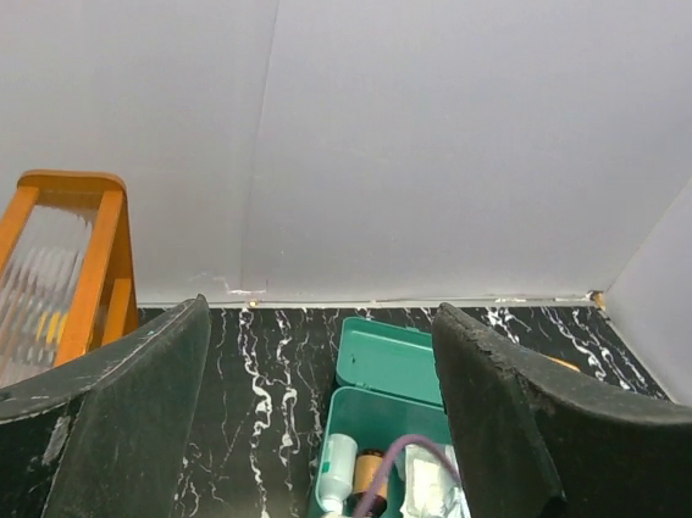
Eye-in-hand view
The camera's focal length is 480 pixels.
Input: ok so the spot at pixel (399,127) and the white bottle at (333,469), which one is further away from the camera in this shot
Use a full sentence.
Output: Of the spot at pixel (399,127) and the white bottle at (333,469), the more remote from the camera is the spot at pixel (399,127).
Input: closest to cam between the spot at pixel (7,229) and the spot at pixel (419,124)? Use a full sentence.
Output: Between the spot at pixel (419,124) and the spot at pixel (7,229), the nearer to the camera turns out to be the spot at pixel (7,229).
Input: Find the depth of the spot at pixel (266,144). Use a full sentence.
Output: The spot at pixel (266,144) is at a depth of 688 mm.
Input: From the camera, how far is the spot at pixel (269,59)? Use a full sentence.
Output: Along the camera's viewing axis, the spot at pixel (269,59) is 615 mm out.
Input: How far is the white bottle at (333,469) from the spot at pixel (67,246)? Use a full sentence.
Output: The straight-line distance between the white bottle at (333,469) and the spot at pixel (67,246) is 407 mm.
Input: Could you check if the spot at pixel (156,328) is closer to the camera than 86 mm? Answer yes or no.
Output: no
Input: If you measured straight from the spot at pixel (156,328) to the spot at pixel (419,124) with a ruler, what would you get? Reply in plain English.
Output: Straight-line distance, the spot at pixel (156,328) to the spot at pixel (419,124): 666 mm.
